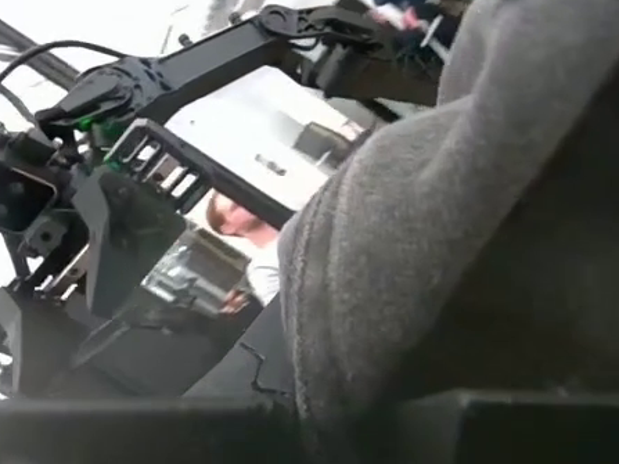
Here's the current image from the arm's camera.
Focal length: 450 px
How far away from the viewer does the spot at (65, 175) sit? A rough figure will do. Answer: 26 cm
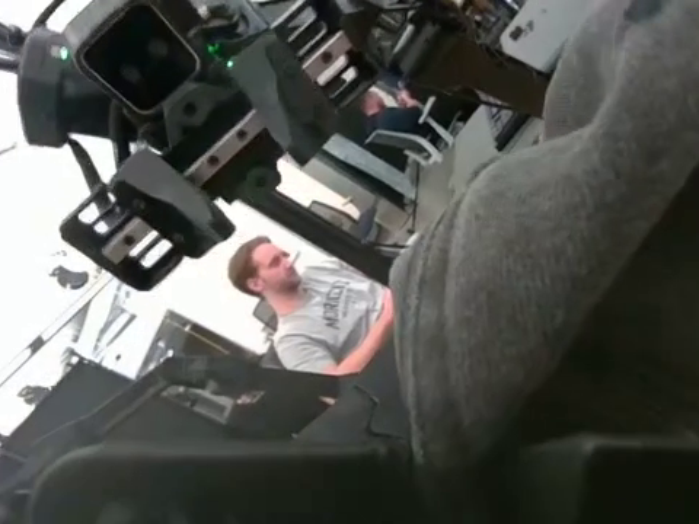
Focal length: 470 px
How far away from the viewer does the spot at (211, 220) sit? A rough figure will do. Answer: 25 cm
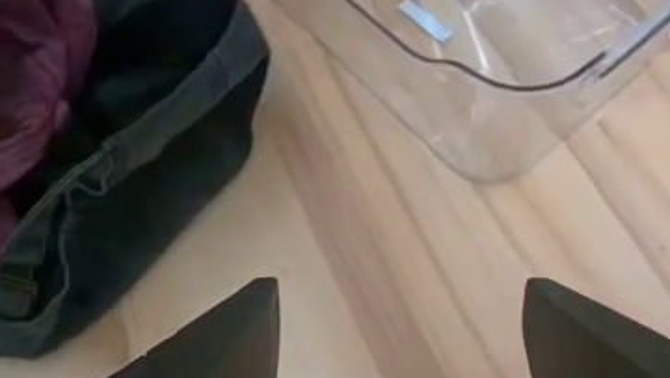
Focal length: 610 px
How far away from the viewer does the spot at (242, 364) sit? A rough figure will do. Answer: 8 cm
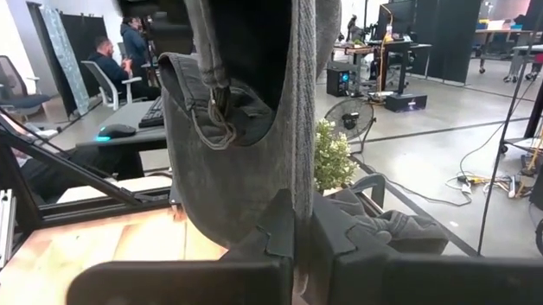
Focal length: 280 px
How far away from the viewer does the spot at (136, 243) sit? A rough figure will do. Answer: 55 cm
